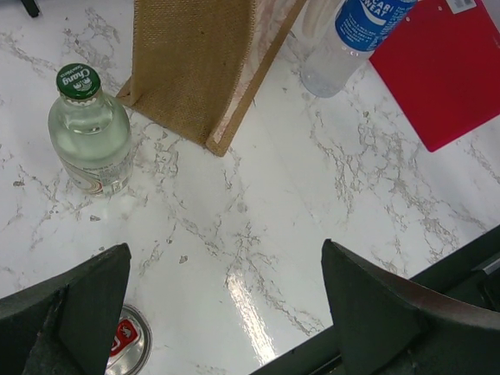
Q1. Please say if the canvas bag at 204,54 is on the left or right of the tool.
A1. left

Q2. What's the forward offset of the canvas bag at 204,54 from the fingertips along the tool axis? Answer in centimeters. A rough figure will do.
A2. 22 centimeters

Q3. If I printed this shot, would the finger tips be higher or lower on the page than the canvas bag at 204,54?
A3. lower

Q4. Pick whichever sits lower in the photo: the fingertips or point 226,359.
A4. point 226,359

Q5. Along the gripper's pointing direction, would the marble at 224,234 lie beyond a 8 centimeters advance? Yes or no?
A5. yes

